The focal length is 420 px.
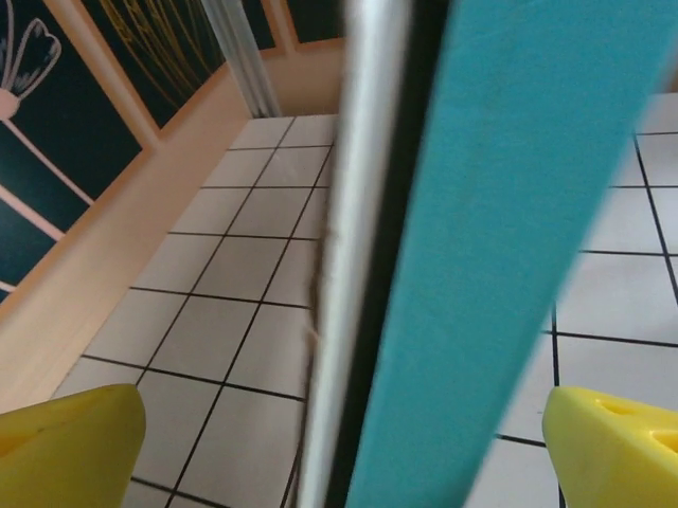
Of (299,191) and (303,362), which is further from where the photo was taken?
(299,191)

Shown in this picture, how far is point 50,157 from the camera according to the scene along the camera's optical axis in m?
0.44

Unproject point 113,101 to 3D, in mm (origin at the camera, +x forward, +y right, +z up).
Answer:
(509, -274, 191)

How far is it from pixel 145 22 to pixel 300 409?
0.53 m

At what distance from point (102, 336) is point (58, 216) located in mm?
148

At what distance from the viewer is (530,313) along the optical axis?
0.06 metres

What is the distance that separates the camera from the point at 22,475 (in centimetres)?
6.0

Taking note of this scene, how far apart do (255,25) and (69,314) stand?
52.6 centimetres

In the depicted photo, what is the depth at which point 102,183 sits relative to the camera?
50.1 centimetres

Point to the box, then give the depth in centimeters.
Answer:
[509, 254], 6.0 centimeters

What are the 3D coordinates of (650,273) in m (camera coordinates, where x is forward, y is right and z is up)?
(0.387, 0.293, -0.016)

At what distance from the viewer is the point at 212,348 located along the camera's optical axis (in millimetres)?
450

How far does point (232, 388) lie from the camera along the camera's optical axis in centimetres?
41.1

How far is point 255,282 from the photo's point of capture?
1.645 feet

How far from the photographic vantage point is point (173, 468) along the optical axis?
0.37 metres

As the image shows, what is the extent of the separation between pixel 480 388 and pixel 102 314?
0.54m

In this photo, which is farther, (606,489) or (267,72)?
(267,72)

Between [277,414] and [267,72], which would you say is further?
[267,72]
